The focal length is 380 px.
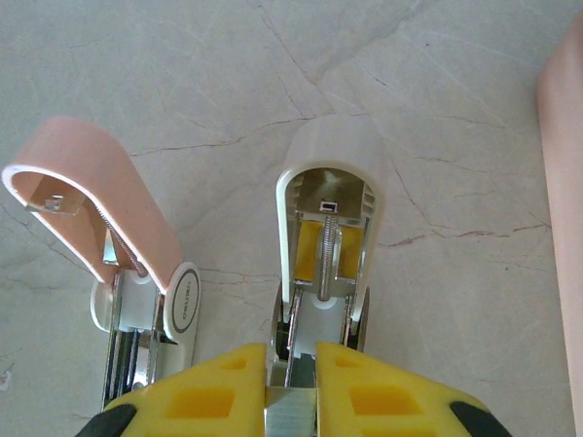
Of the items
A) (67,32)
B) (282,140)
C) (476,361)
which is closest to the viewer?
(476,361)

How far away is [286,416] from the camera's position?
96 mm

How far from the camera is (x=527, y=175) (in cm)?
13.4

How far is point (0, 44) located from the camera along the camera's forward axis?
0.170 meters

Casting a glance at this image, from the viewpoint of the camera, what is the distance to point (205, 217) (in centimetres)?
14.5

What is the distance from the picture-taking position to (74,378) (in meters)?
0.140

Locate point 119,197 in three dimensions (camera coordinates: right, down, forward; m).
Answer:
(-0.040, -0.005, 0.087)

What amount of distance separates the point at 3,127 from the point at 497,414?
22.1 centimetres

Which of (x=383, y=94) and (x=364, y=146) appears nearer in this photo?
(x=364, y=146)

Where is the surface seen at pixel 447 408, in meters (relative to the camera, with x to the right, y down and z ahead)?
(0.025, 0.030, 0.061)

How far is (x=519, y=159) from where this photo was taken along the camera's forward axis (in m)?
0.135

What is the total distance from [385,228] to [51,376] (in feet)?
0.448

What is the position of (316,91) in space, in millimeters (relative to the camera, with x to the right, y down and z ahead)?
(10, -49, 148)

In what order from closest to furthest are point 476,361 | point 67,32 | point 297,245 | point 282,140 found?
point 297,245, point 476,361, point 282,140, point 67,32

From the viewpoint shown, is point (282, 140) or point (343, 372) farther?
point (282, 140)

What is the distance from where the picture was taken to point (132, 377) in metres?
0.120

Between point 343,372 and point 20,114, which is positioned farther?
point 20,114

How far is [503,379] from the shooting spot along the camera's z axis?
0.406ft

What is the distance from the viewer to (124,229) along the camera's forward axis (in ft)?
0.296

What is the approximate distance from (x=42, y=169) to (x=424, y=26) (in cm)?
14.0

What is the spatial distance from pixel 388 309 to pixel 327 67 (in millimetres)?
94

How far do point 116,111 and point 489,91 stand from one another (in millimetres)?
146

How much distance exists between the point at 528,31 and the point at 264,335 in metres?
0.148
